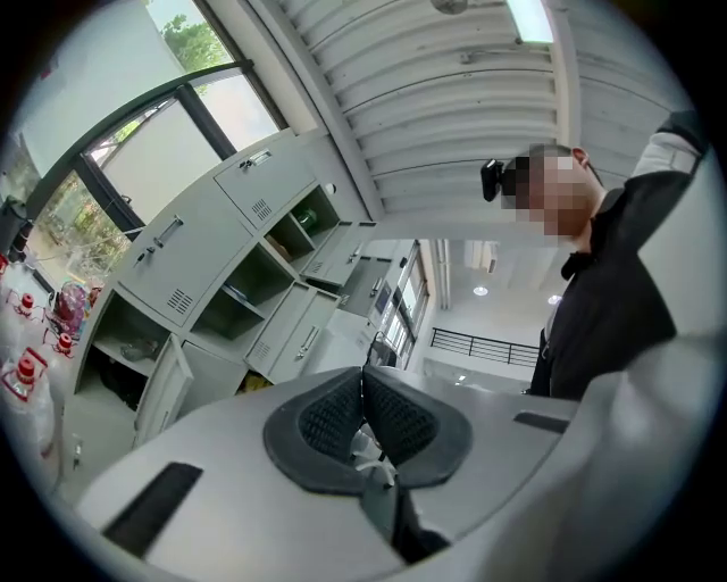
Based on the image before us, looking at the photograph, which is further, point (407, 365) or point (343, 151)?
point (407, 365)

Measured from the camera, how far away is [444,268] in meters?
5.332

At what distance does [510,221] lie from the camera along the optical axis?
1248 mm

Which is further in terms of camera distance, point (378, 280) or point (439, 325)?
point (439, 325)

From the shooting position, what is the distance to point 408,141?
130.7cm

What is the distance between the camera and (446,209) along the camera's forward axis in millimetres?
1698

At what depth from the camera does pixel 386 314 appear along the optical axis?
136.00 inches

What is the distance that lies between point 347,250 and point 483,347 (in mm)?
6931

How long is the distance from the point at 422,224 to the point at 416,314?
4.087m

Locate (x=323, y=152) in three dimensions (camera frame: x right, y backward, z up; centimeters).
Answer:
(-35.9, -133.7, 124.8)

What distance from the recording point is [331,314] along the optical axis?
692mm

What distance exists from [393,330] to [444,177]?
3.250 m

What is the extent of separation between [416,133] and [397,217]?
959 millimetres

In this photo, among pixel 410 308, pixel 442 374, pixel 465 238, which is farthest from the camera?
pixel 442 374

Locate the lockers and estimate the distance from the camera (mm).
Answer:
(216, 262), 499 mm

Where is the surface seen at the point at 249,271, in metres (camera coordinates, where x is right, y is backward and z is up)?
(-0.687, -0.936, 0.095)

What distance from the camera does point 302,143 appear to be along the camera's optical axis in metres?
1.128

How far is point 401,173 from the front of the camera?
1.616 metres
